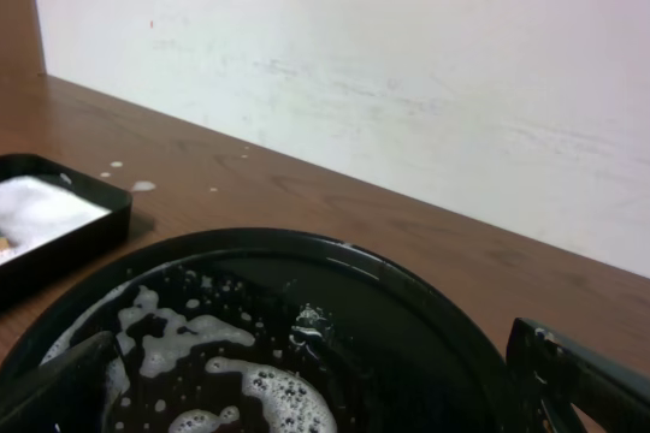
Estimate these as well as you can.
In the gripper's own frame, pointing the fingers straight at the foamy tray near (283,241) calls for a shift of 2 centimetres left and 13 centimetres down.
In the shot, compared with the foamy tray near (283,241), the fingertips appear lower.
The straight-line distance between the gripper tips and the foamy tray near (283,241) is 33 centimetres.
